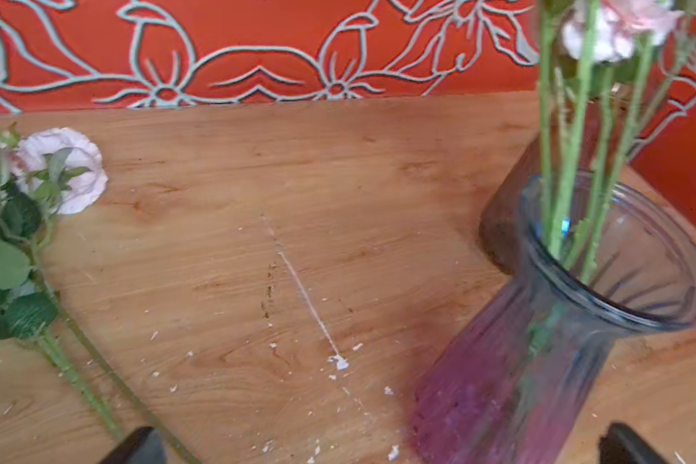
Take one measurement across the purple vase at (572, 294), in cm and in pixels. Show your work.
True span ≈ 22.4 cm
Opposite edges: (419, 454), (657, 207)
Span in pixels = √((657 - 419)² + (454 - 207)²) = 343 px
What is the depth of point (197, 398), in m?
0.358
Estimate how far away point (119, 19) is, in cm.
54.1
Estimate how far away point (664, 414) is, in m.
0.443
